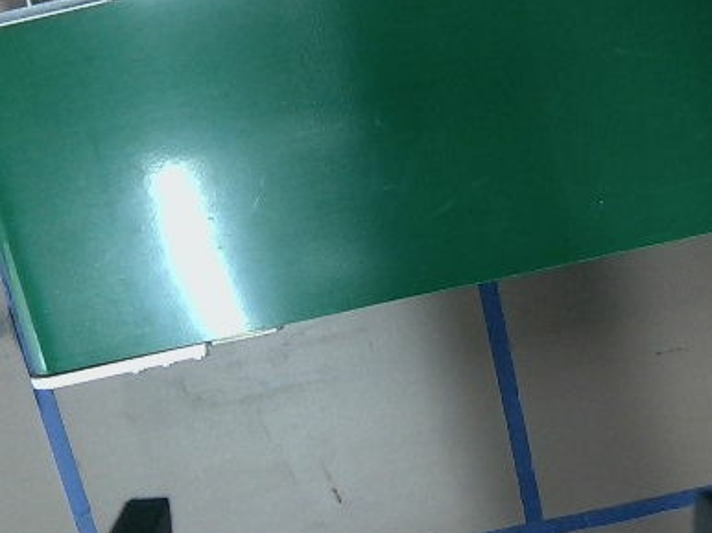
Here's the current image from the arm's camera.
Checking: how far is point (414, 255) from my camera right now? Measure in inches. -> 14.6 inches.
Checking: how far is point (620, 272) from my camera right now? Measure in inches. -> 17.6 inches.
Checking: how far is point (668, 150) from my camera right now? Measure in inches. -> 14.2 inches.
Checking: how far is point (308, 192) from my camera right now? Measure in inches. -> 14.4 inches.
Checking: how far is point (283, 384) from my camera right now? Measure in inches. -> 18.2 inches.
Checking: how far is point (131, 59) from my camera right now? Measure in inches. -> 13.9 inches.
